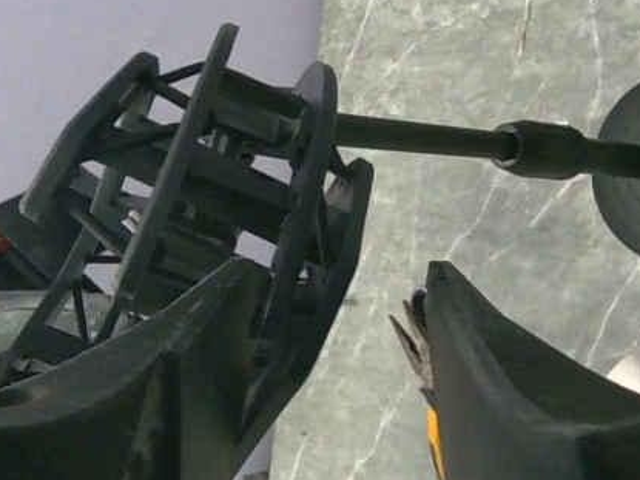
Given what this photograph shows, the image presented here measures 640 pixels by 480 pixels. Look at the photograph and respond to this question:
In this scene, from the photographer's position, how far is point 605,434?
40 millimetres

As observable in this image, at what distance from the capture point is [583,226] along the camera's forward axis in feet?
1.344

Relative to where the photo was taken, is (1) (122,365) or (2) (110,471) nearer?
(2) (110,471)

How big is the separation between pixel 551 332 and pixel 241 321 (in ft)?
1.169

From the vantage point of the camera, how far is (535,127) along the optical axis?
27.0cm

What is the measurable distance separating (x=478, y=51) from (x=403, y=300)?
0.212 m

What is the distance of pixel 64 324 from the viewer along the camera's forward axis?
0.253m

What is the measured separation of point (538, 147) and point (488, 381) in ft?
0.689

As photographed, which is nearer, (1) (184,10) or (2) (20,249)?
(2) (20,249)

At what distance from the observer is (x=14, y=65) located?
0.590m

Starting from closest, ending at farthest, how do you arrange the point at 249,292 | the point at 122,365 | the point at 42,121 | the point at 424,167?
the point at 122,365, the point at 249,292, the point at 424,167, the point at 42,121

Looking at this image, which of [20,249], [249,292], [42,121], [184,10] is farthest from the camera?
[184,10]

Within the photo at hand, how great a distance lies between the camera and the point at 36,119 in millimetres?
608

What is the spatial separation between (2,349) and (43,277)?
0.244 feet

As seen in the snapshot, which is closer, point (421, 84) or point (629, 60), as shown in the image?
point (629, 60)

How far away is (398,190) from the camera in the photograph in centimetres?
57.0

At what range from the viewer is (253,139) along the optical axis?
0.161 m

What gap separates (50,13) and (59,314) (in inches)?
17.20

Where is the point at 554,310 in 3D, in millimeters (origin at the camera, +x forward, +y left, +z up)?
(431, -153, -46)

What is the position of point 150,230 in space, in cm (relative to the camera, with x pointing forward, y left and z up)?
(14.6, 3.6, 0.2)

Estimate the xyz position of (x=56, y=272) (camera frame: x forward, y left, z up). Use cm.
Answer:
(33.3, 12.6, -1.5)

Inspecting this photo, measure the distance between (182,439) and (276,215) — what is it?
0.269 ft

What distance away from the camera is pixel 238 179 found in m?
0.158
